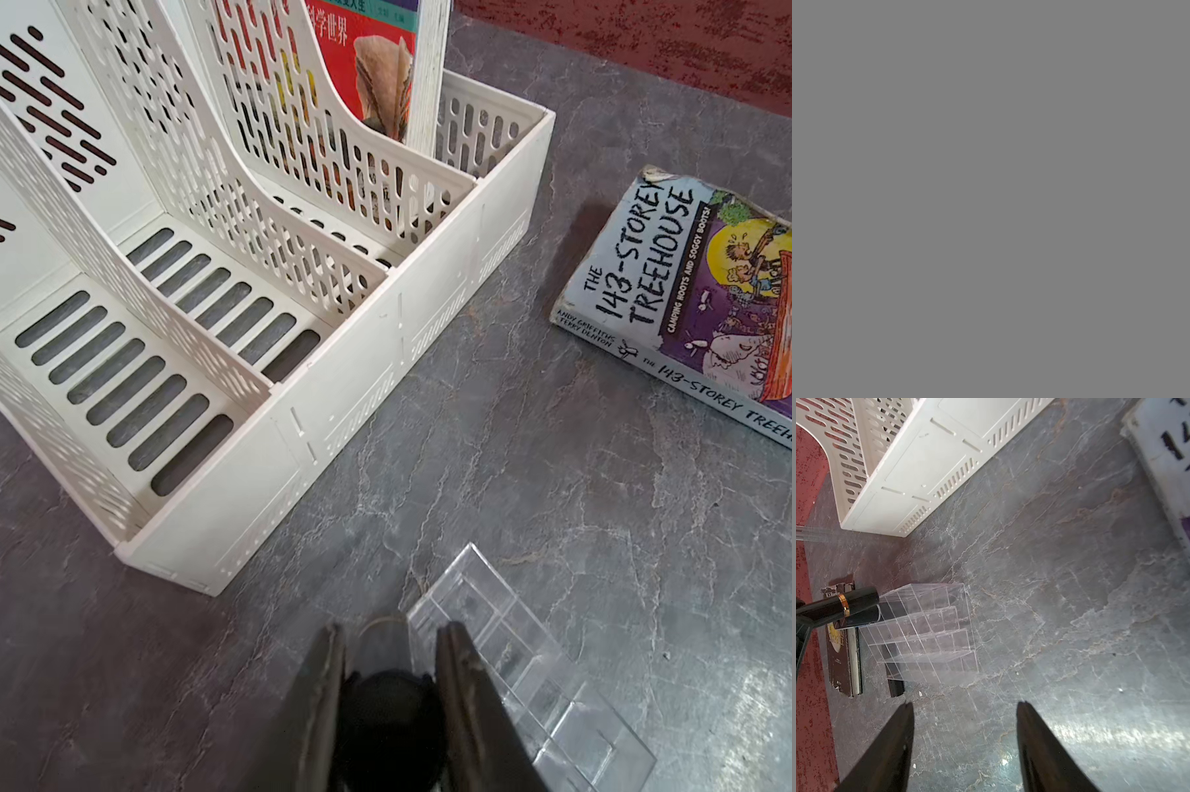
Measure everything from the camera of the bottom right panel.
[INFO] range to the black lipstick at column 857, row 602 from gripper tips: 14.9 centimeters
